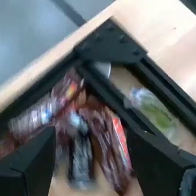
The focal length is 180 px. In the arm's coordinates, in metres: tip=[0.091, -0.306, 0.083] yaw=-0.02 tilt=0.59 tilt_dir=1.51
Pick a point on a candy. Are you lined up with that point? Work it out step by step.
Candy: pixel (81, 127)
Where the gripper would land: (84, 138)
Gap right in the image ~ -0.003 m
Gap up in the image ~ 0.010 m
Image right, in the arm's axes = (cos(yaw), sin(yaw)) = (cos(-0.02), sin(-0.02)) = (1.000, -0.020)
Image up, in the arm's axes = (-sin(yaw), cos(yaw)) = (0.020, 1.000)
Move = gap right * image right + gap up * image up = -0.003 * (1.000, -0.020) + 0.010 * (0.020, 1.000) = (-0.003, 0.010) m
New position = tip + move = (0.091, -0.306) + (-0.003, 0.010) = (0.088, -0.296) m
Length of the move = sqrt((-0.003)**2 + 0.010**2) = 0.010 m
Lined up (within 0.02 m)? 0.010 < 0.02, so yes
